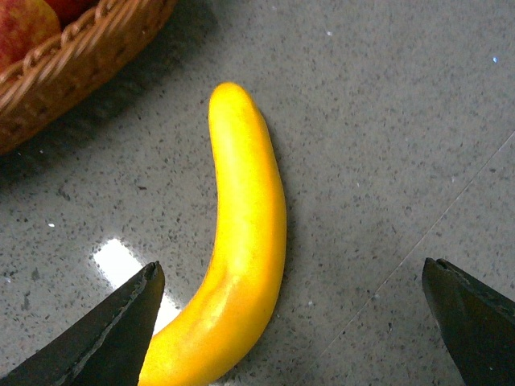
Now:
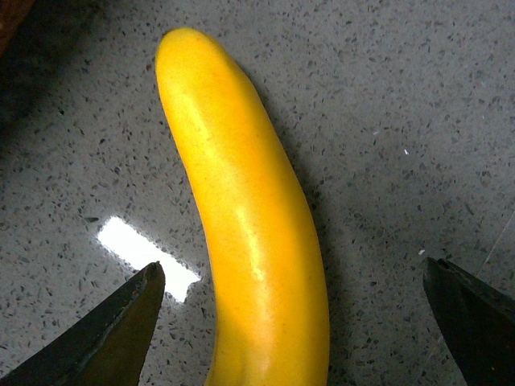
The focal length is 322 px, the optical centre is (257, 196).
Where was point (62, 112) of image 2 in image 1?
[139, 118]
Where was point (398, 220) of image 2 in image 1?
[345, 228]
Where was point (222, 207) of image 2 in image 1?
[231, 184]
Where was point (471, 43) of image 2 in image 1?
[412, 126]
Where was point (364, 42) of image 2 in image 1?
[343, 112]
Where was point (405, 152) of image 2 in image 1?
[358, 185]
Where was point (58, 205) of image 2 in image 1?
[122, 175]
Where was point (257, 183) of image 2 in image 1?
[254, 175]
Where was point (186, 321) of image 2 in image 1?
[188, 265]
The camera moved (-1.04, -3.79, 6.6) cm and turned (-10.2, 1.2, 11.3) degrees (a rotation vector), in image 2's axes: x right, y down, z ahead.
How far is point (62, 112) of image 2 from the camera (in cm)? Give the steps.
In image 1: (139, 118)
Lens distortion: small
Without the rotation = (139, 118) rotated by (10.2, -1.2, -11.3) degrees = (105, 81)
Shift in x = 105 - 62 = 43 px
Pixels from centre = 105 - 257 = -152 px
Depth = (focal length × move right - pixels from centre × move ahead) / shift = (322 × (-1.04) - (-152) × 6.6) / 43 = (-334.88 - (-1003.2)) / 43 = 668.32 / 43 = 15.5 cm
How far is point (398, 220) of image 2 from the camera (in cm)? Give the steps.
In image 1: (345, 228)
Lens distortion: small
Without the rotation = (345, 228) rotated by (10.2, -1.2, -11.3) degrees = (337, 154)
Shift in y = 154 - 220 = -66 px
Pixels from centre = 154 - 196 = -42 px
Depth = (focal length × move down - pixels from centre × move ahead) / shift = (322 × (-3.79) - (-42) × 6.6) / (-66) = (-1220.38 - (-277.2)) / (-66) = -943.18 / (-66) = 14.3 cm
